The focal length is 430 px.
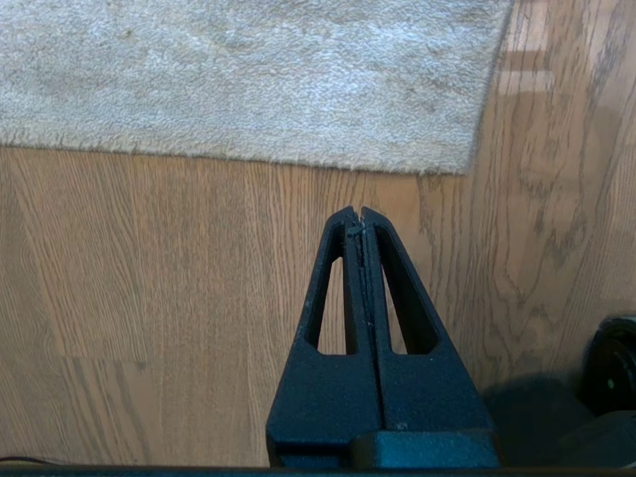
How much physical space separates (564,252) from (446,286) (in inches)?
5.37

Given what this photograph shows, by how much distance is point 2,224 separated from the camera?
0.50 m

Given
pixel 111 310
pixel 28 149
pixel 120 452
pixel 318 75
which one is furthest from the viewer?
pixel 120 452

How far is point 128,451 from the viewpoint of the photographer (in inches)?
25.54

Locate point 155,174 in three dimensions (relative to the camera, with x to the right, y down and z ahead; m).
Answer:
(-0.177, -0.069, 0.463)

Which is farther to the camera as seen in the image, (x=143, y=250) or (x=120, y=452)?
(x=120, y=452)

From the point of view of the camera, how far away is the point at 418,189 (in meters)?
0.46

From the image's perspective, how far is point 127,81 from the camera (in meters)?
0.42

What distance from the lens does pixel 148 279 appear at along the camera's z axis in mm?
519

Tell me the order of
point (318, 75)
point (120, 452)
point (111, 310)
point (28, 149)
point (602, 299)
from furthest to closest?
point (120, 452), point (111, 310), point (602, 299), point (28, 149), point (318, 75)

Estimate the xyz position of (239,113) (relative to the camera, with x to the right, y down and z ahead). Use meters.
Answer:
(-0.078, -0.123, 0.422)

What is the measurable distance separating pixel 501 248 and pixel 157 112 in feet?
1.30

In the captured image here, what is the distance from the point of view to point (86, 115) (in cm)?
43.2

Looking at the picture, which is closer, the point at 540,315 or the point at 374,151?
the point at 374,151

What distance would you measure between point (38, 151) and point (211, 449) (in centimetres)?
46.9

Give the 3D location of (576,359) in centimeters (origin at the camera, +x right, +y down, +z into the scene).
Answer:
(33.2, 15.5, 53.6)

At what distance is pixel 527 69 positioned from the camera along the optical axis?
406 millimetres

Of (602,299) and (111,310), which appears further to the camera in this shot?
(111,310)

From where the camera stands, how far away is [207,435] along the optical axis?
62.1cm

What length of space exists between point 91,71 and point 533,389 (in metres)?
0.61

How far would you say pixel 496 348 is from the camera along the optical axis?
536 mm

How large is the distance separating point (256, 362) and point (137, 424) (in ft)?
0.74

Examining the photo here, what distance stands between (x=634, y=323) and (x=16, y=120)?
0.68 m
